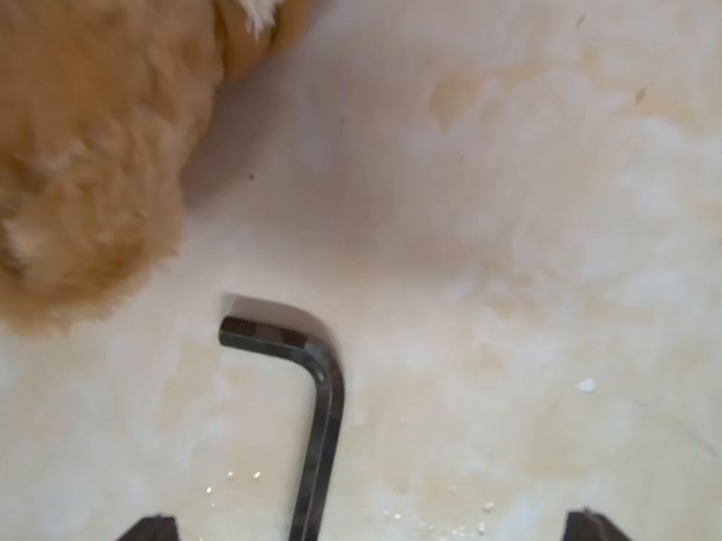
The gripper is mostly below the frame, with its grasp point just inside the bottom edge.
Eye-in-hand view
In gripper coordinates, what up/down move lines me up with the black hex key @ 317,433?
3.6 centimeters down

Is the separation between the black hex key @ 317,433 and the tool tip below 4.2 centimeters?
no

